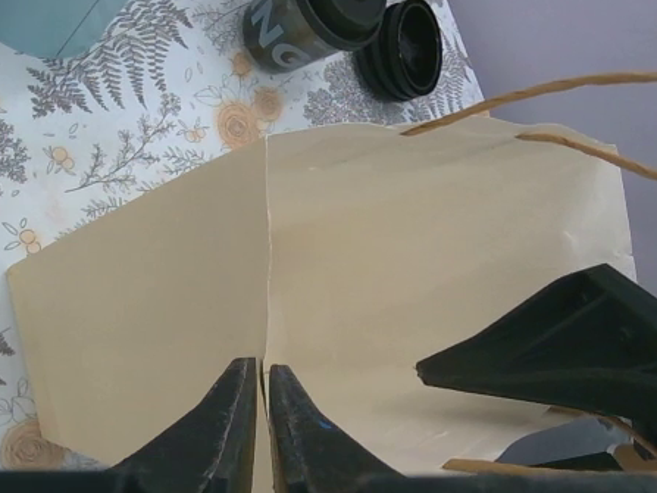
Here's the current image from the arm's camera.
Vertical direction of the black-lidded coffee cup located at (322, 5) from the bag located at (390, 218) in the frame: up
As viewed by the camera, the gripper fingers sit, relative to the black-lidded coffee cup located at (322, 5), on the left.
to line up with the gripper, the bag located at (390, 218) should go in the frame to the left.
